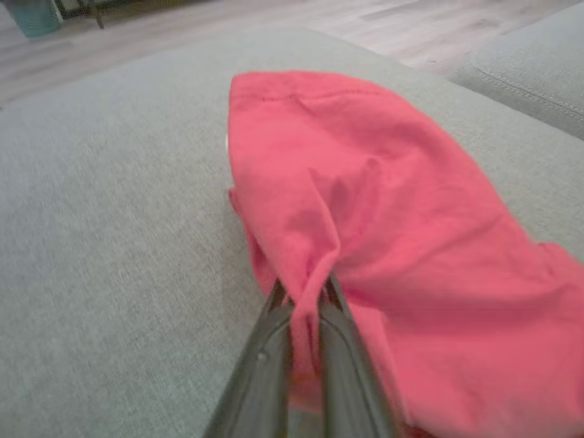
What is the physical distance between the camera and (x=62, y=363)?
14.6cm

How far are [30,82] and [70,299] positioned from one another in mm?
1633

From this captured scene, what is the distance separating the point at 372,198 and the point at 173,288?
0.382 feet

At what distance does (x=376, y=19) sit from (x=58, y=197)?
186.6 centimetres

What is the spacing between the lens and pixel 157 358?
0.460 ft

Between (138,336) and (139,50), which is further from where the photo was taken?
(139,50)

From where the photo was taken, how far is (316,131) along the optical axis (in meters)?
0.14

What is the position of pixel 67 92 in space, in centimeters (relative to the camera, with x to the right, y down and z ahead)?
(-25.1, -14.1, 34.8)

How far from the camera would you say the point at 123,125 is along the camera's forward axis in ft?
0.92

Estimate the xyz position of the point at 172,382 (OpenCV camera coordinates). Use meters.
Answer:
(-0.055, 0.075, 0.132)

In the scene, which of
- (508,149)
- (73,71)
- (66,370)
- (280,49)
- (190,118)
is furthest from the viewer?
(73,71)

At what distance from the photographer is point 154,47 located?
1.49m

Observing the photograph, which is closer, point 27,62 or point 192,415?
point 192,415

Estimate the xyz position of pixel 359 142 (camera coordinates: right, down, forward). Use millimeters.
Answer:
(31, -35, 138)

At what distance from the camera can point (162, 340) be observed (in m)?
0.14

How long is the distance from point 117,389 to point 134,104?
268 millimetres

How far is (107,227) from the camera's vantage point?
20.0 cm

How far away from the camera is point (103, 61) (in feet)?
4.62

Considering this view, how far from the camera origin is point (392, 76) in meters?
0.33

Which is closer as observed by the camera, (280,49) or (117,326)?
(117,326)

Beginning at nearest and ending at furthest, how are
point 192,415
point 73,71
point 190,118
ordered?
point 192,415, point 190,118, point 73,71

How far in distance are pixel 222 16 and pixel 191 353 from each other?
2027mm

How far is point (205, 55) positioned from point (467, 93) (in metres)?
0.31
